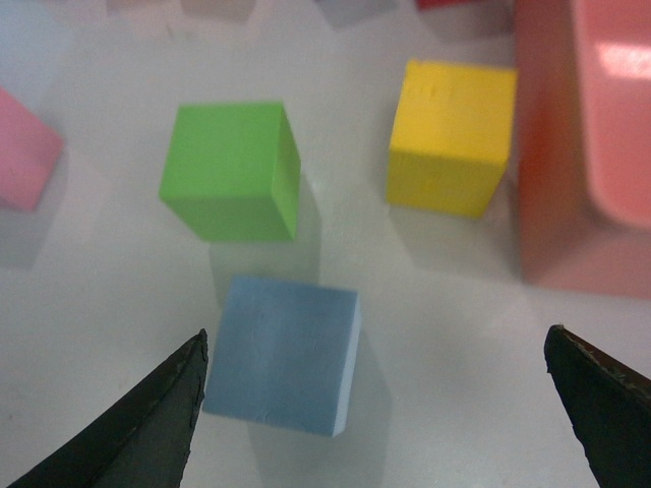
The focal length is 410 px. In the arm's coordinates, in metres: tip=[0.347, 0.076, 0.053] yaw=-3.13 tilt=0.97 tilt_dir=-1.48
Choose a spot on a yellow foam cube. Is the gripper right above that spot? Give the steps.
Yellow foam cube: pixel (451, 137)
Going straight down, the gripper lands at: (366, 395)
Offset right in the image ≈ 0.047 m
Offset up in the image ≈ 0.118 m
Image right, in the arm's axes = (cos(yaw), sin(yaw)) = (cos(-3.13), sin(-3.13)) = (-1.000, -0.012)
Image up, in the arm's axes = (-sin(yaw), cos(yaw)) = (0.012, -1.000)
Move = offset right · image right + offset up · image up = 0.047 · (-1.000, -0.012) + 0.118 · (0.012, -1.000) = (-0.046, -0.119) m
New position = tip + move = (0.347, 0.076) + (-0.046, -0.119) = (0.301, -0.043) m
Length of the move = √((-0.046)² + (-0.119)²) = 0.128 m
Lined up (within 0.02 m)? 0.128 ≥ 0.02, so no
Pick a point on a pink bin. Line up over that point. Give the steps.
Pink bin: pixel (584, 50)
Going straight down, the gripper lands at: (366, 395)
Offset right in the image ≈ 0.093 m
Offset up in the image ≈ 0.121 m
Image right, in the arm's axes = (cos(yaw), sin(yaw)) = (cos(-3.13), sin(-3.13)) = (-1.000, -0.012)
Image up, in the arm's axes = (-sin(yaw), cos(yaw)) = (0.012, -1.000)
Move = offset right · image right + offset up · image up = 0.093 · (-1.000, -0.012) + 0.121 · (0.012, -1.000) = (-0.092, -0.122) m
New position = tip + move = (0.347, 0.076) + (-0.092, -0.122) = (0.255, -0.046) m
Length of the move = √((-0.092)² + (-0.122)²) = 0.153 m
Lined up to begin with (within 0.02 m)? 0.153 ≥ 0.02, so no
